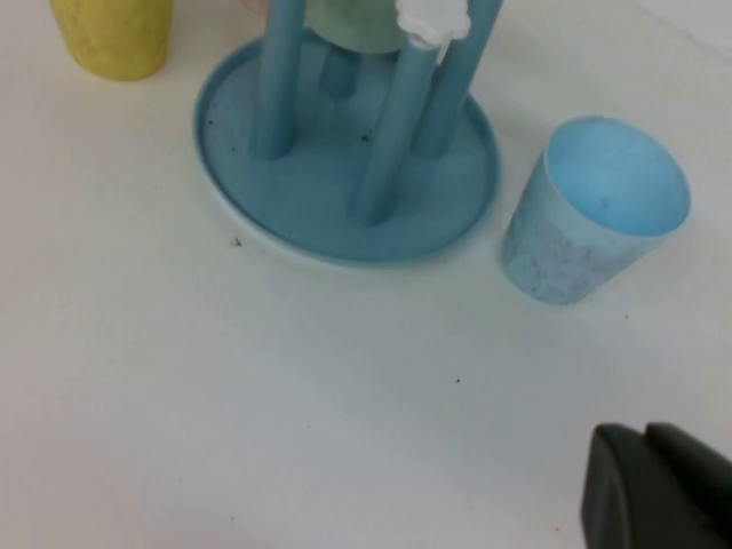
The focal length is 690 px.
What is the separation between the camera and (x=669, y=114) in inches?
20.68

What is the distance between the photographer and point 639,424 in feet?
1.247

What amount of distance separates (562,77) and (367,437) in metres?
0.326

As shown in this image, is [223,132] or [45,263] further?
[223,132]

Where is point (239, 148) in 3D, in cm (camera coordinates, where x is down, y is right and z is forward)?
(-8.4, -7.3, 41.1)

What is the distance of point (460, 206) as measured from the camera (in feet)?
1.403

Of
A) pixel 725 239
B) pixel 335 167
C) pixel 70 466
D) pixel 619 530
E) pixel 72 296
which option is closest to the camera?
pixel 619 530

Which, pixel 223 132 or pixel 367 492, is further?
pixel 223 132

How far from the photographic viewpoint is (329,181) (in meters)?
0.414

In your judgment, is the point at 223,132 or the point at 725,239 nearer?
the point at 223,132

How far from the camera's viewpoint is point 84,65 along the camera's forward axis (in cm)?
41.4

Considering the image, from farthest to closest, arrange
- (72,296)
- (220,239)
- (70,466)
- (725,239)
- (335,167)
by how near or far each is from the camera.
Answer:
(725,239) → (335,167) → (220,239) → (72,296) → (70,466)

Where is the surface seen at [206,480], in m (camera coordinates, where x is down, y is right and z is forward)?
(0.086, -0.071, 0.314)

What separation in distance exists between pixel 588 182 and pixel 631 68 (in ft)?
0.667

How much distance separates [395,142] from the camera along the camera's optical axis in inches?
13.71

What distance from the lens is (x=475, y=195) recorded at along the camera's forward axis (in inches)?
17.14

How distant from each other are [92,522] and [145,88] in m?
0.254

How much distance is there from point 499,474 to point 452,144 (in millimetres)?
215

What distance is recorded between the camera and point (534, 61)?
52.3 cm

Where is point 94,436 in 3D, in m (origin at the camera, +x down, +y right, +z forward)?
(0.066, -0.121, 0.313)

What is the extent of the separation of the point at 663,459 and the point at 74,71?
0.411 meters

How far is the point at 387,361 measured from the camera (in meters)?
0.365

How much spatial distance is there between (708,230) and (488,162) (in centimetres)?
15.7
